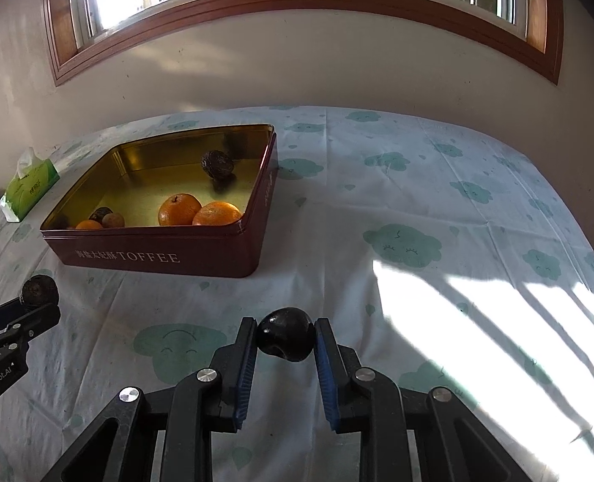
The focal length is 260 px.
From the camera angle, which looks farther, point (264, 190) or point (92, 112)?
point (92, 112)

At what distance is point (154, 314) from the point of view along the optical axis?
167mm

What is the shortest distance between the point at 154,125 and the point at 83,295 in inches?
16.94

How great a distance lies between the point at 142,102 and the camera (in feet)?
1.917

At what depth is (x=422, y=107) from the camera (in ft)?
1.688

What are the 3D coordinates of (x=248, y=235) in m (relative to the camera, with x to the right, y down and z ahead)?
(-0.032, -0.004, 0.173)

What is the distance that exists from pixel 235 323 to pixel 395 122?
0.440m

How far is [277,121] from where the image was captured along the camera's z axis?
0.414 metres

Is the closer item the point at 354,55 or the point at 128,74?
the point at 354,55

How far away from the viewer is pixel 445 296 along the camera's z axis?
17.5cm

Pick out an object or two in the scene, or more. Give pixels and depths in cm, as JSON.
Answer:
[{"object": "tin", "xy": [168, 260], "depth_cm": 18.0}, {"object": "cloth", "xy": [476, 311], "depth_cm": 16.4}, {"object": "smooth dark fruit", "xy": [286, 338], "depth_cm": 10.7}]

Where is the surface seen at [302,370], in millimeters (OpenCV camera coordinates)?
(4, 76, 141)

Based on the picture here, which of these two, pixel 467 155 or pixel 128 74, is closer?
pixel 467 155

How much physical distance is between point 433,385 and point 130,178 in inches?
16.13

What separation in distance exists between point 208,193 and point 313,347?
0.698 feet

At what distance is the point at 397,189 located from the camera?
26.7 cm

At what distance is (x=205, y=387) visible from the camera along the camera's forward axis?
64 millimetres

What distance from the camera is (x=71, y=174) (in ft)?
1.184
